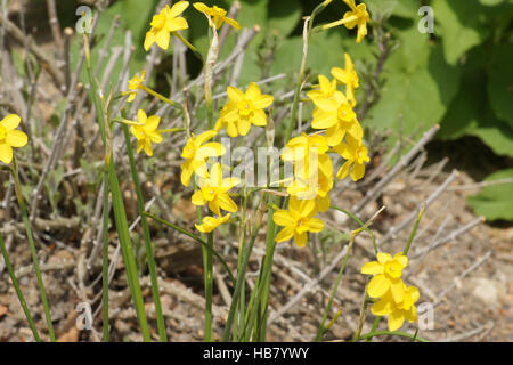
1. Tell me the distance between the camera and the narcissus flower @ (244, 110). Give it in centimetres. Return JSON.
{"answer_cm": 45.5}
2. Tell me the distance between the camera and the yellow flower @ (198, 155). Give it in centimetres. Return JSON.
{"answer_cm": 45.0}
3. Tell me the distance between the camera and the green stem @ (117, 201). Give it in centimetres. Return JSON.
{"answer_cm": 50.4}
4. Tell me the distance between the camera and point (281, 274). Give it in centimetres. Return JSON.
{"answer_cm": 73.7}
